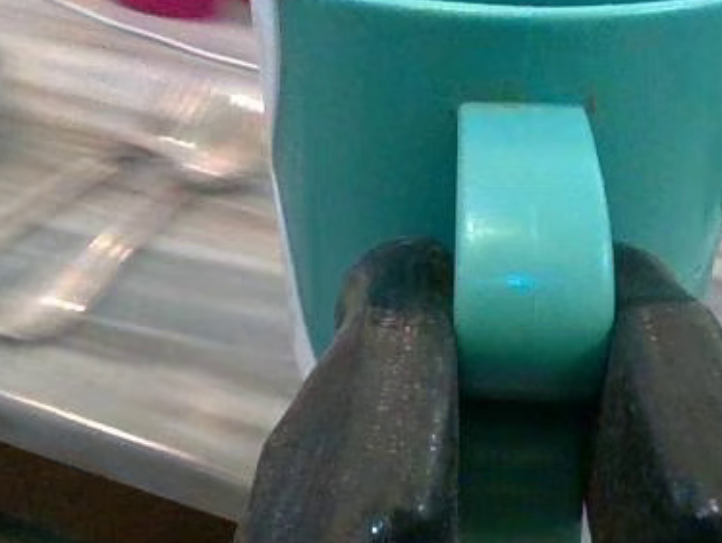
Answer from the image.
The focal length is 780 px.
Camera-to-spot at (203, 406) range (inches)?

8.7 inches.

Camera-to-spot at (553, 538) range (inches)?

3.4 inches.

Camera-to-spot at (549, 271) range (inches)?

2.8 inches.

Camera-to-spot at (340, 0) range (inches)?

3.6 inches.

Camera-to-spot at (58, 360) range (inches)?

9.0 inches.

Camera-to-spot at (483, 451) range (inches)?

3.2 inches.

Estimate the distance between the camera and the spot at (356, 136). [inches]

4.0 inches.

